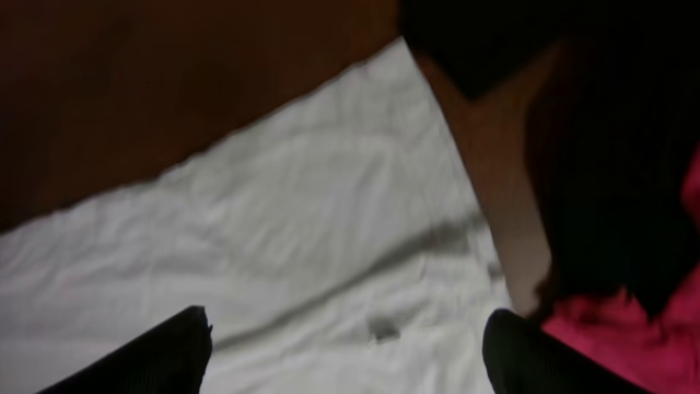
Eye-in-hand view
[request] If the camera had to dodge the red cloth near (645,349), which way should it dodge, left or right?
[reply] left
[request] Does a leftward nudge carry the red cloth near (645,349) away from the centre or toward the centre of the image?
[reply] toward the centre
